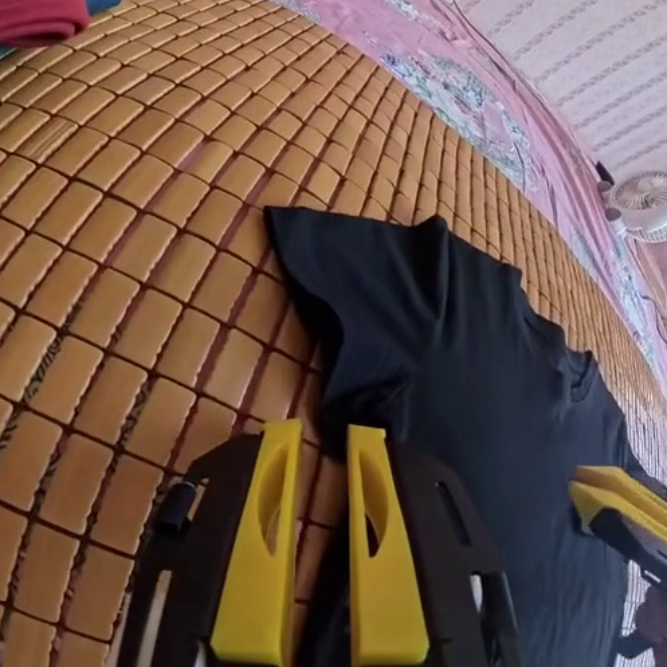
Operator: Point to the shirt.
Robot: (462, 369)
